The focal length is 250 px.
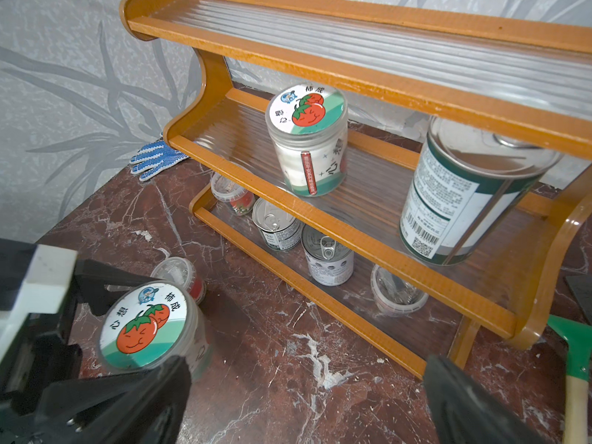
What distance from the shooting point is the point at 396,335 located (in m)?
0.347

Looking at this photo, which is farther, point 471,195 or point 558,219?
point 558,219

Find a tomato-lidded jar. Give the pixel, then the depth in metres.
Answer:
[143,330], 0.235 metres

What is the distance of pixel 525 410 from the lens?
0.283m

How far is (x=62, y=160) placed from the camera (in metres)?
0.602

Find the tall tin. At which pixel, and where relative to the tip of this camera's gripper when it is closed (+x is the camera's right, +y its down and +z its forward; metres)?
(469, 192), offset (0.104, -0.068, 0.057)

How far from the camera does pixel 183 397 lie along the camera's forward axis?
0.092 meters

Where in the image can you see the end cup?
(396,292)

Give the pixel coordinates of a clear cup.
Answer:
(180, 275)

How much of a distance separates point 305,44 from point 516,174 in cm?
18.4

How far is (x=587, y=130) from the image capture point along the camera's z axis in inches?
4.57

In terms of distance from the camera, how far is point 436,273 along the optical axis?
22.7cm

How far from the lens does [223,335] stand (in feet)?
1.284

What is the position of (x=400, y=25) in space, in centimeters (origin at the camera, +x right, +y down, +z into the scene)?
(8.7, -15.1, 20.4)

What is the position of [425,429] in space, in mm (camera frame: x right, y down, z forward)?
(157, 233, 292)

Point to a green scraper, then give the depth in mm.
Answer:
(577, 353), 273 mm

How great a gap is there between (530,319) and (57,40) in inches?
33.26

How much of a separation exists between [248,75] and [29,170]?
1.873ft

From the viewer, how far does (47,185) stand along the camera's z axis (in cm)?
60.1

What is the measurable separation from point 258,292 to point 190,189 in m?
0.287

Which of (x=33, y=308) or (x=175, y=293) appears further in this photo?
(x=175, y=293)

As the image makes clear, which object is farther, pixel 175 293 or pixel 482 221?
pixel 175 293
